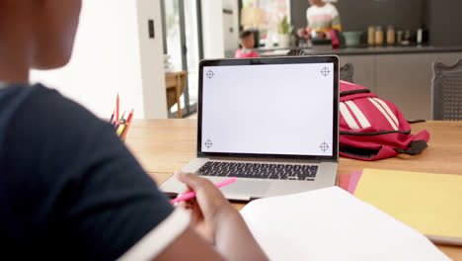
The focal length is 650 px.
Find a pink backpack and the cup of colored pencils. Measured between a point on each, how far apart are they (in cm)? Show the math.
Pink backpack: at (374, 127), depth ≈ 177.2 cm
Cup of colored pencils: at (120, 121), depth ≈ 169.9 cm
Difference across the image ≈ 67.9 cm
Depth difference = 177.2 - 169.9 = 7.3 cm
Total distance = sqrt(difference across the image^2 + depth difference^2) = sqrt(67.9^2 + 7.3^2) = 68.3 cm
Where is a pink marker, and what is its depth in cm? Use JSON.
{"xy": [193, 193], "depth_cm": 123.9}
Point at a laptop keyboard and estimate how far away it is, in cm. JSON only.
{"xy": [259, 170], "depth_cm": 158.9}
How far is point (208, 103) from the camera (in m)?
1.75
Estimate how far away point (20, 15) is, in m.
0.93
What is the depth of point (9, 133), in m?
0.85
